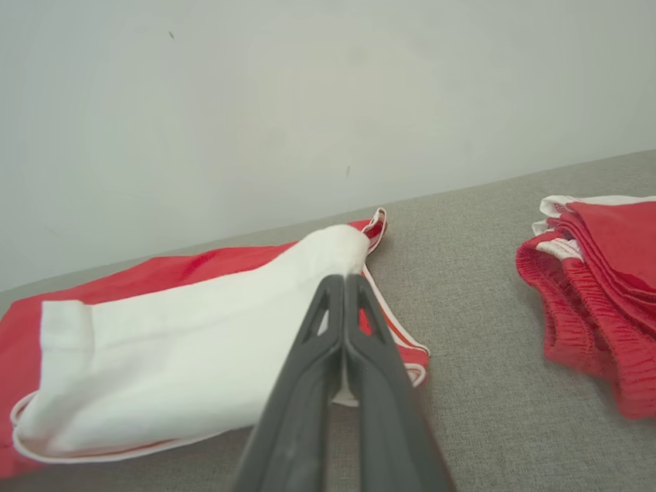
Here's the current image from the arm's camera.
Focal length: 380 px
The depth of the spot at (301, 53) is 49.8 cm.
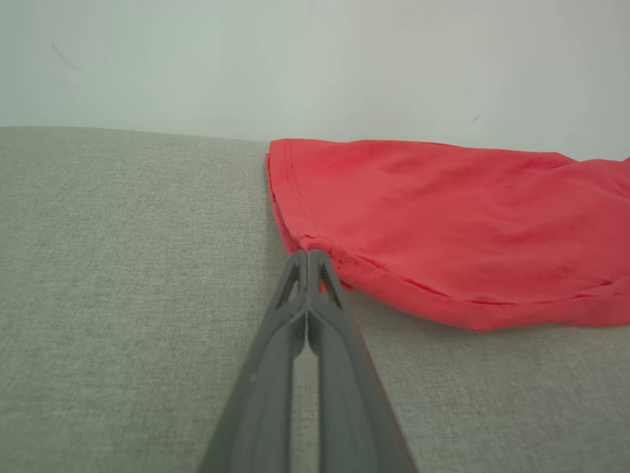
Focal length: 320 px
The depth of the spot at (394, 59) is 40.5 cm.
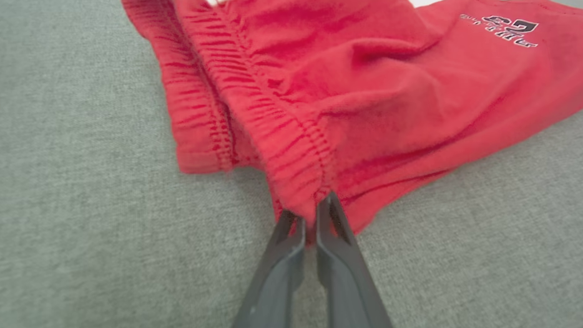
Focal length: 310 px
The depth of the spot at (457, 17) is 18.8 cm.
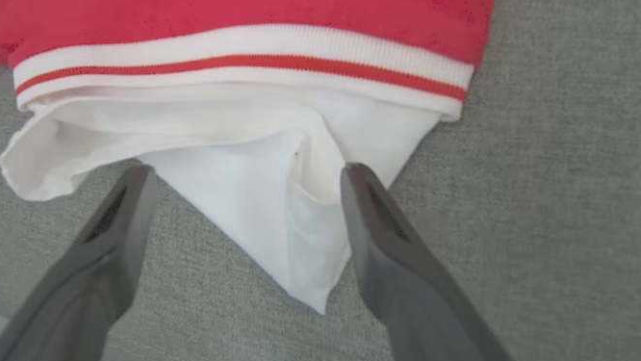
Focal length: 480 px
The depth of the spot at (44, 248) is 17.1 cm.
